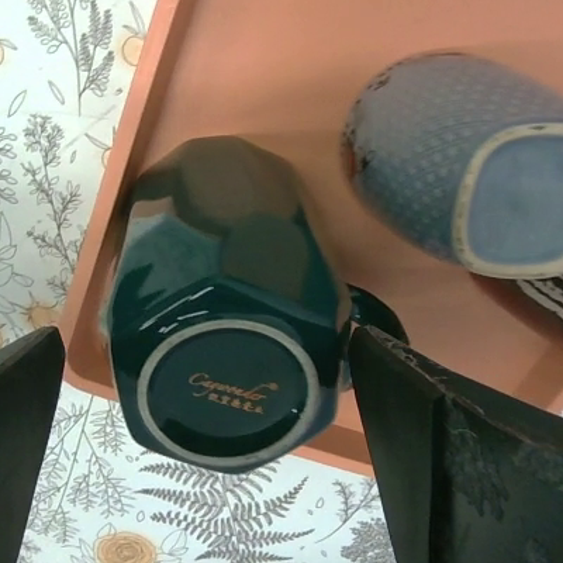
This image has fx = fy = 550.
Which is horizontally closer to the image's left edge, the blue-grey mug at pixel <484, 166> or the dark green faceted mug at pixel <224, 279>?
The dark green faceted mug
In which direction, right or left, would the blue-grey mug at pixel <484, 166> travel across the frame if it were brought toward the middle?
Left
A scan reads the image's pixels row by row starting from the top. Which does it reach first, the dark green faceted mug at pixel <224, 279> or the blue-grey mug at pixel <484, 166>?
The blue-grey mug
